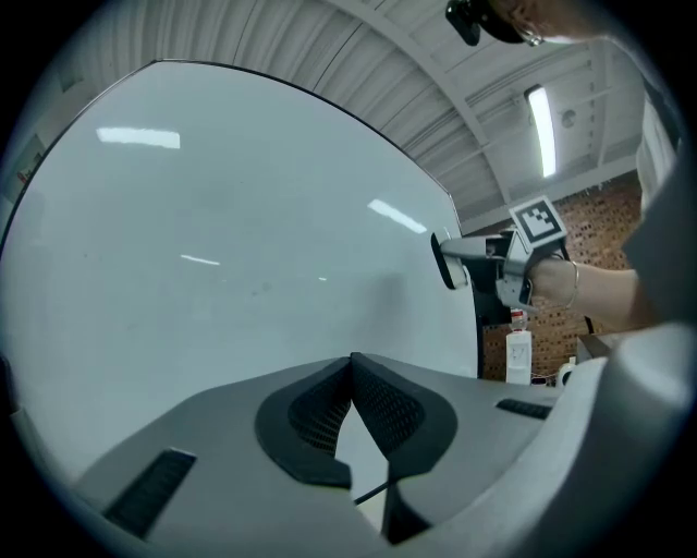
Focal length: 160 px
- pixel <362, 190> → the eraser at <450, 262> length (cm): 20.5
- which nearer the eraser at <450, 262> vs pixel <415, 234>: eraser at <450, 262>
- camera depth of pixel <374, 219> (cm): 28.7
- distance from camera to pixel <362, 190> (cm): 28.9
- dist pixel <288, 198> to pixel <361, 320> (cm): 19.4
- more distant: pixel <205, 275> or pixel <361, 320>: pixel <361, 320>
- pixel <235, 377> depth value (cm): 12.7
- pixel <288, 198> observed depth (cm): 19.9
